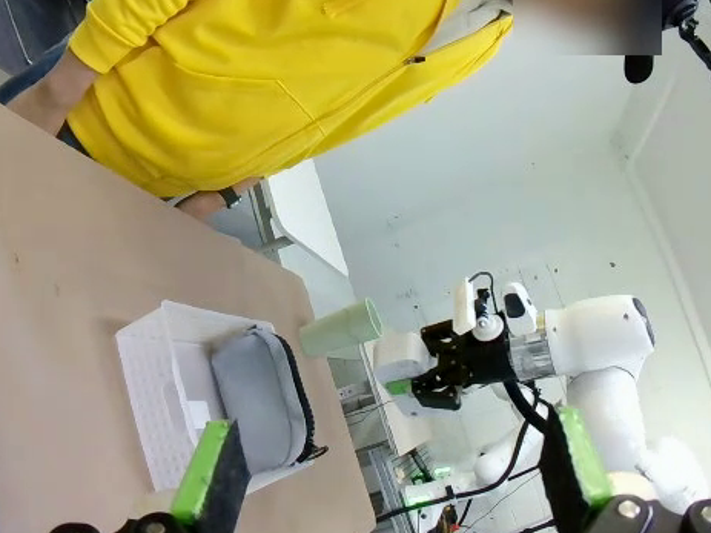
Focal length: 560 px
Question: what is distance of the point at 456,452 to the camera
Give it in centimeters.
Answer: 260.1 cm

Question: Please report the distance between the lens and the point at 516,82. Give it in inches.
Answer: 101.4 in

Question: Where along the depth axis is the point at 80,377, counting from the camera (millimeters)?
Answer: 478 mm

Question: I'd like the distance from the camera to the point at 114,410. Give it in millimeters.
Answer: 507 mm

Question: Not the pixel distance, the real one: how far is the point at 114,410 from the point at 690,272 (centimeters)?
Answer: 295.2 cm

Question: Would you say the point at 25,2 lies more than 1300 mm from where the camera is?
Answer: Yes

